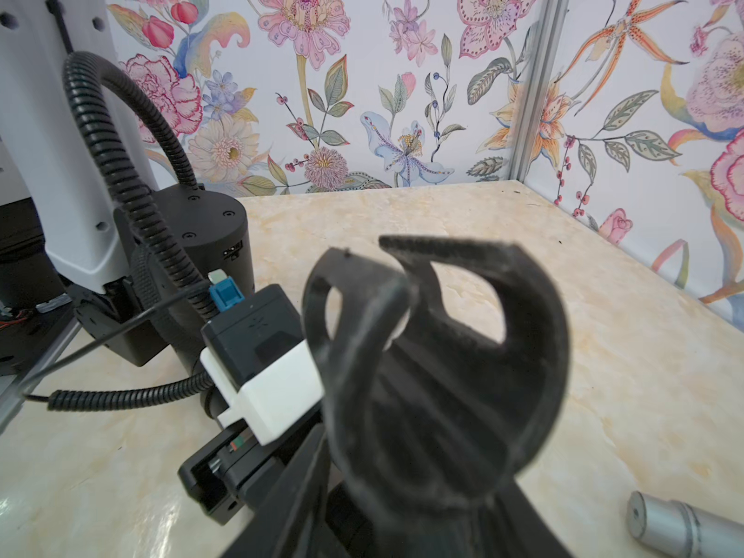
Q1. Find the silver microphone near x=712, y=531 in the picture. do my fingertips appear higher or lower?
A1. higher

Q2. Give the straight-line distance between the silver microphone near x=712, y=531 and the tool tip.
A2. roughly 22.1 centimeters

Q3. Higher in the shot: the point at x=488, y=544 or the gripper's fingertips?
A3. the gripper's fingertips

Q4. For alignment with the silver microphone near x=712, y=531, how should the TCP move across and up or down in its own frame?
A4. right: 18.2 centimeters; down: 11.9 centimeters

